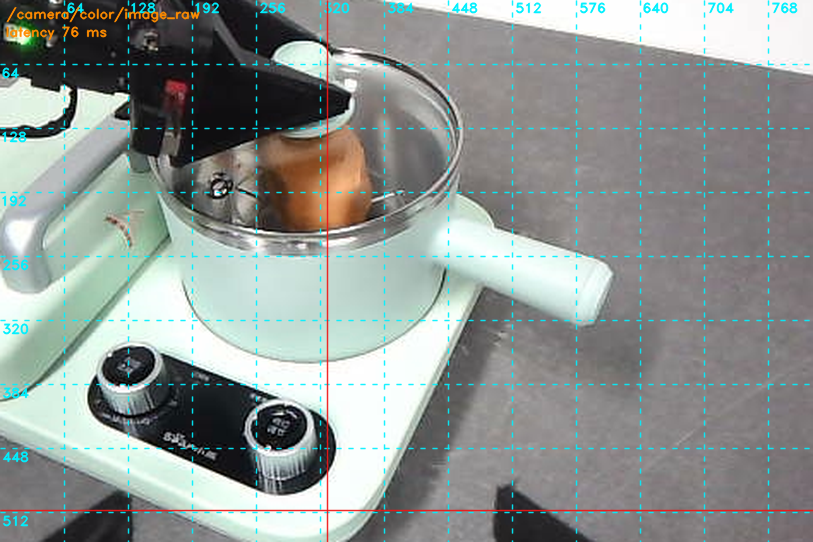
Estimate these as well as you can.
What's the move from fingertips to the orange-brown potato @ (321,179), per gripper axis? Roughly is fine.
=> right by 1 cm / up by 0 cm / forward by 28 cm
